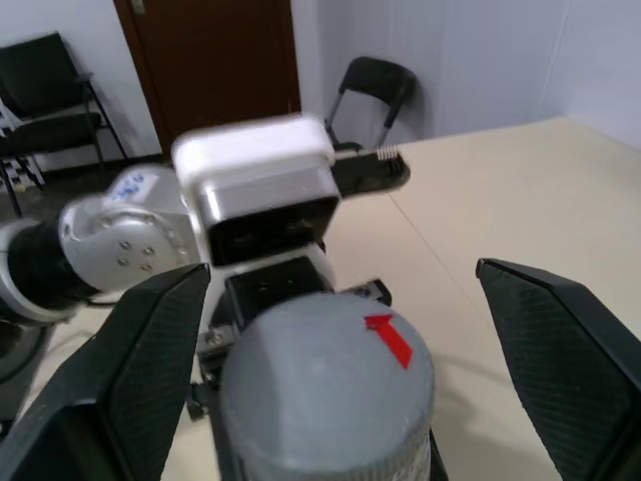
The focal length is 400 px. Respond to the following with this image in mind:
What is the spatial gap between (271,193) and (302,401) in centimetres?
5.4

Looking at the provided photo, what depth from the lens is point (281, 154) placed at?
0.107m

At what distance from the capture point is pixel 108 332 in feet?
0.215

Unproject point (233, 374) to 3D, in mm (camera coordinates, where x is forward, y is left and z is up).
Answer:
(86, 18, -29)

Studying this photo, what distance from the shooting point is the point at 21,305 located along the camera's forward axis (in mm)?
213

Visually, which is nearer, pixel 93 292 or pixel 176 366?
pixel 176 366

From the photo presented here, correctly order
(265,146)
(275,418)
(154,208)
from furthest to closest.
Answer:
(154,208) → (265,146) → (275,418)

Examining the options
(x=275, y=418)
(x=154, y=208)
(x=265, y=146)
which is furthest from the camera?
(x=154, y=208)

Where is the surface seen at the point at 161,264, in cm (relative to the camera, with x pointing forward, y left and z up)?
(20.7, 8.0, -1.2)

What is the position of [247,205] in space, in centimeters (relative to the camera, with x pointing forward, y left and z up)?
(10.2, 1.7, 0.9)

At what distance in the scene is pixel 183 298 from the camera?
8.3 cm

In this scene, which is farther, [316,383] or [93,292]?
[93,292]

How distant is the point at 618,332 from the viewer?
0.209 ft

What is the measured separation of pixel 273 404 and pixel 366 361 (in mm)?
20

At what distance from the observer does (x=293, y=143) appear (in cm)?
11.0

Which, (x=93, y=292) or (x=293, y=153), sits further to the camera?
(x=93, y=292)

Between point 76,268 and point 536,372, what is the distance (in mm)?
214

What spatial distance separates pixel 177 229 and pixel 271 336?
0.130 m

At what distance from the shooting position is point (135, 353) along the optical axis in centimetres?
6.2

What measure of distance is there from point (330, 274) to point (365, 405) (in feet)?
0.259

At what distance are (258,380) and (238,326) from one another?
0.146 feet

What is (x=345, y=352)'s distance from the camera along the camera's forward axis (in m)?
0.079

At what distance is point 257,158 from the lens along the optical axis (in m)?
0.105
